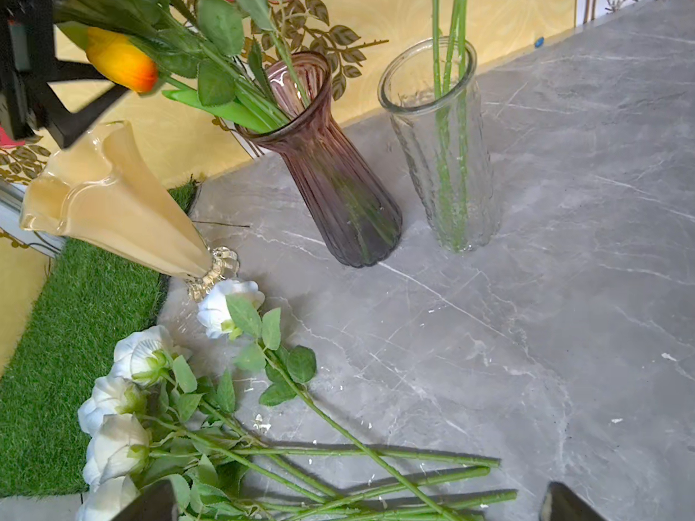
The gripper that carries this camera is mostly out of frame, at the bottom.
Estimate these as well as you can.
In the left-right direction, the cream-amber vase is displaced from the claw by 25 centimetres to the left.
From the end effector fingertips to the small yellow tulip it is 29 centimetres.
